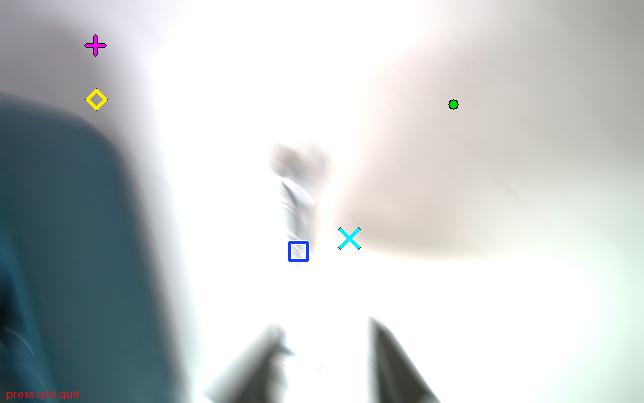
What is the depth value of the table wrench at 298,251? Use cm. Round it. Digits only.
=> 13
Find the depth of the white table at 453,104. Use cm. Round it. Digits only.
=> 12
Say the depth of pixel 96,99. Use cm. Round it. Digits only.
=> 15
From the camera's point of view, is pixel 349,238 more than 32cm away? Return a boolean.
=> False
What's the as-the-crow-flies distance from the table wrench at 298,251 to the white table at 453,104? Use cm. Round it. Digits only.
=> 11
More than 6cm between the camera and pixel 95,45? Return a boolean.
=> True
